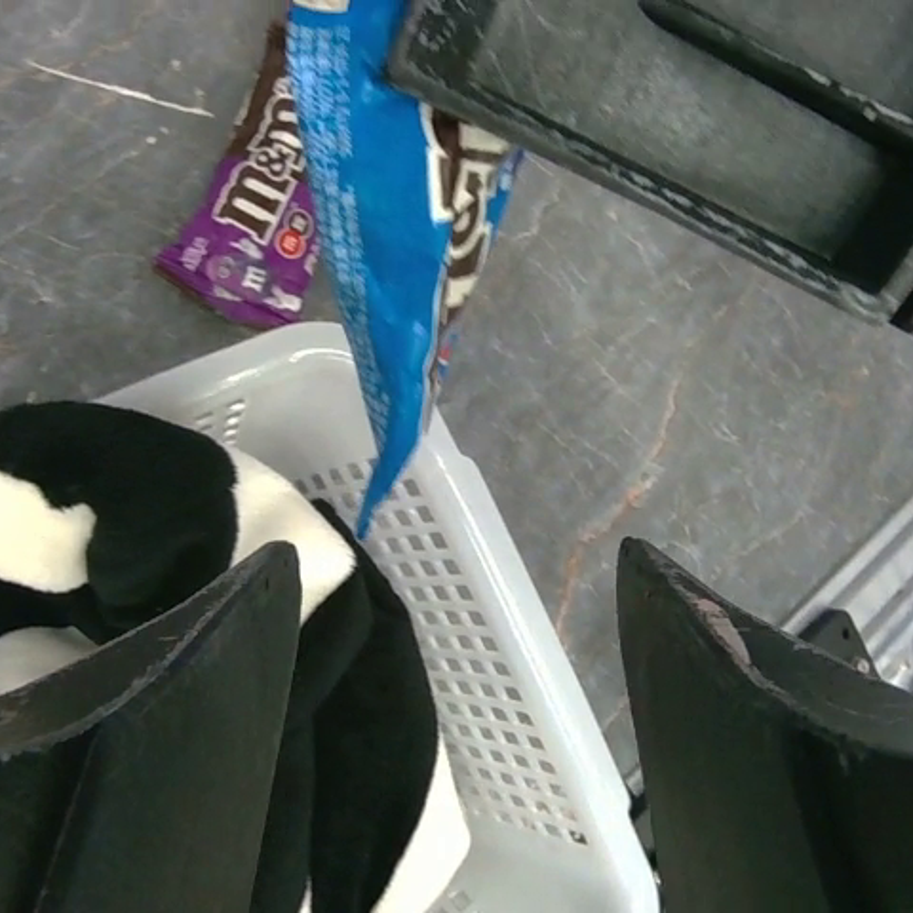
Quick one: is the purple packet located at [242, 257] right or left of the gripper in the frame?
left

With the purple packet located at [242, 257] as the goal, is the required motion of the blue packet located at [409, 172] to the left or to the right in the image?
left

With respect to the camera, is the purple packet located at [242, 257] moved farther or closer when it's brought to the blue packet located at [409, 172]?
closer

